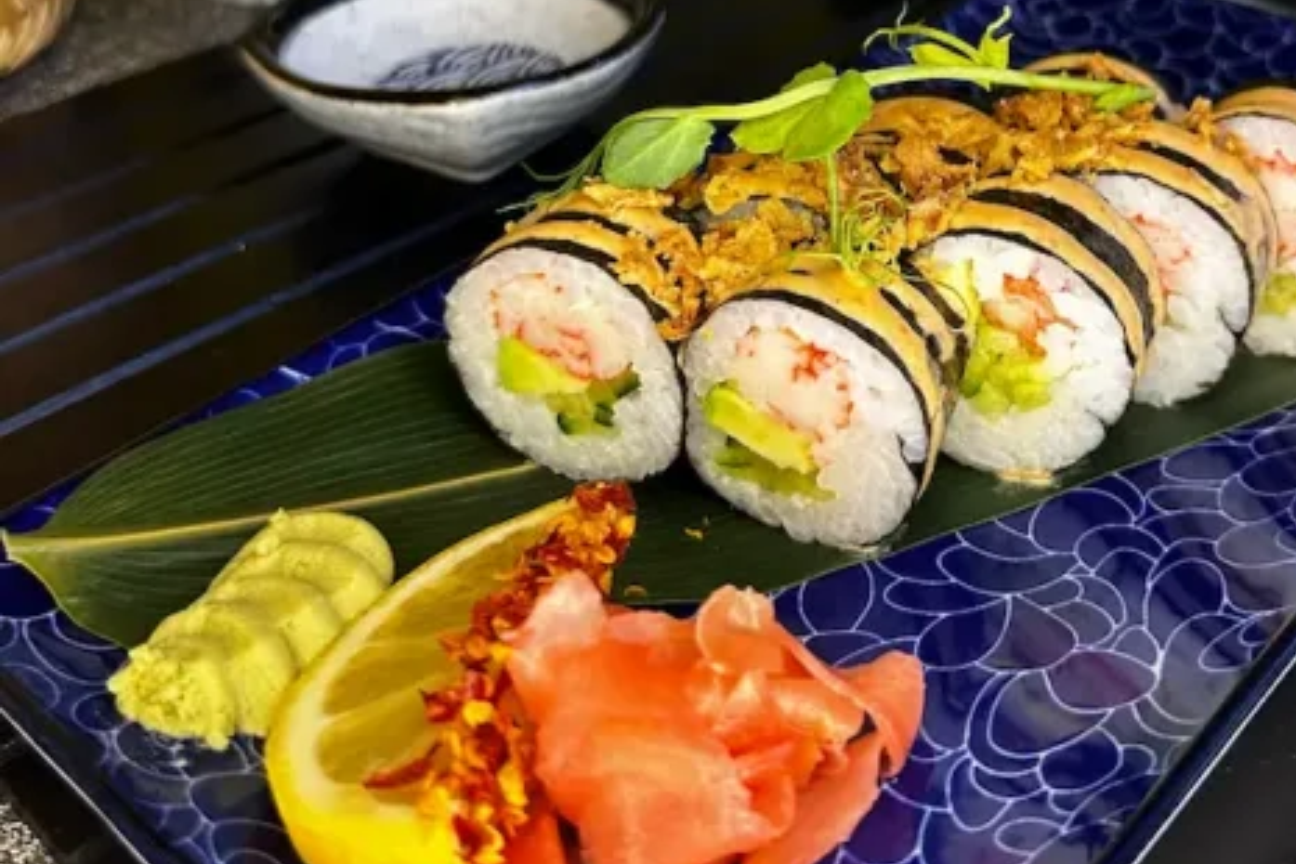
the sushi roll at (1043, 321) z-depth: 0.454 metres
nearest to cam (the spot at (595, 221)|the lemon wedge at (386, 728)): the lemon wedge at (386, 728)
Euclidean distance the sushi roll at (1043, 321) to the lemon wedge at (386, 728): 0.131 metres
